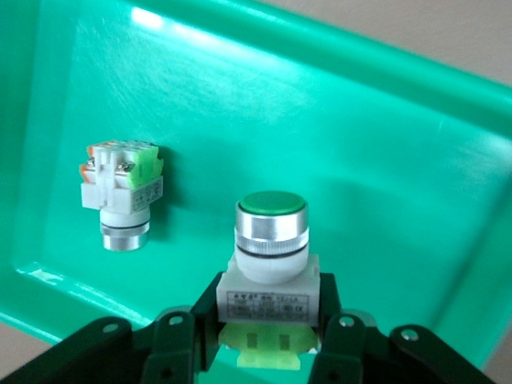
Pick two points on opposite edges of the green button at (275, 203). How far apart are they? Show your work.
True span ≈ 2.5 cm
Endpoints: (239, 203), (305, 203)
Span in the image = 305 - 239 = 66 px
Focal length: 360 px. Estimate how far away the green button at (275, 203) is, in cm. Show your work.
Depth = focal length * true span / span in the image = 360 * 2.5 / 66 = 13.6 cm
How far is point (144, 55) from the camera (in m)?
0.211
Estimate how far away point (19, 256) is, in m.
0.263
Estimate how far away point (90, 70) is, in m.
0.218
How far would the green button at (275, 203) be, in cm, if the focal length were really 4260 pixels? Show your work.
Depth = focal length * true span / span in the image = 4260 * 2.5 / 66 = 161.4 cm
